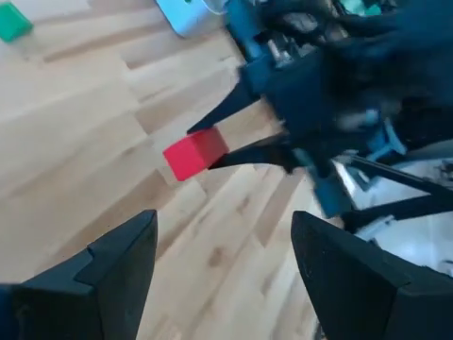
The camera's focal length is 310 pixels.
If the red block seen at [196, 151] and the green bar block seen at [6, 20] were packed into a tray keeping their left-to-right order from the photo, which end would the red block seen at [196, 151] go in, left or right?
Right.

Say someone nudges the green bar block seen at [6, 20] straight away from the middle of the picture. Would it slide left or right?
Left.

